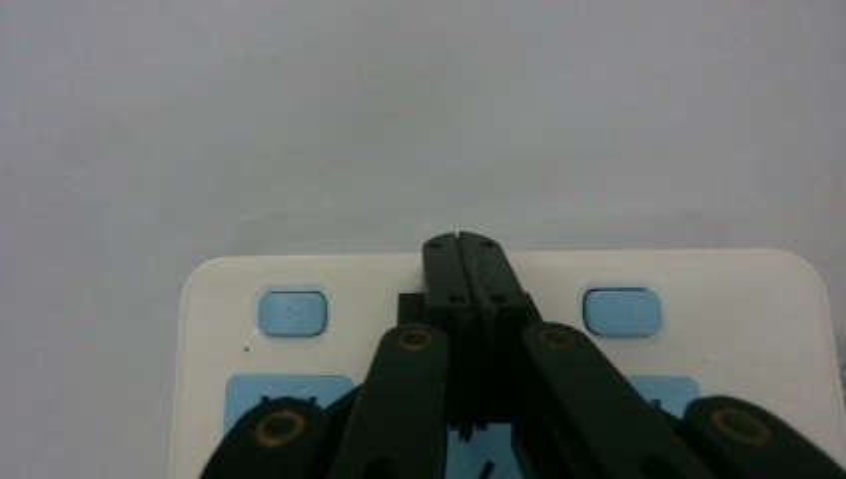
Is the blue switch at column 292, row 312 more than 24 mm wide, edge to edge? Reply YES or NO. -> NO
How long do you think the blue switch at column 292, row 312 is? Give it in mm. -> around 18 mm
